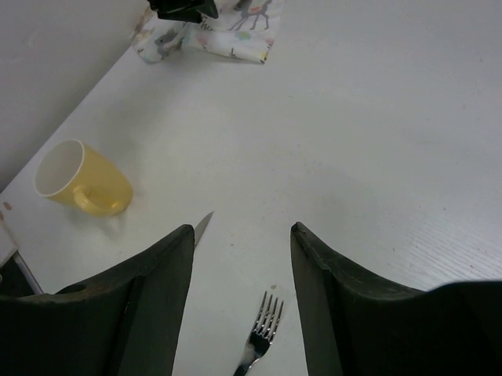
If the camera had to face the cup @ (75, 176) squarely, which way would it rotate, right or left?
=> Left
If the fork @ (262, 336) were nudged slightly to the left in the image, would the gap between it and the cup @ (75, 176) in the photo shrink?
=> Yes
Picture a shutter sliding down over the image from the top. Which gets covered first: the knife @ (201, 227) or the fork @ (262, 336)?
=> The knife
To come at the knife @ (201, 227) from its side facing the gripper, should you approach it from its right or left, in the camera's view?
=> Right
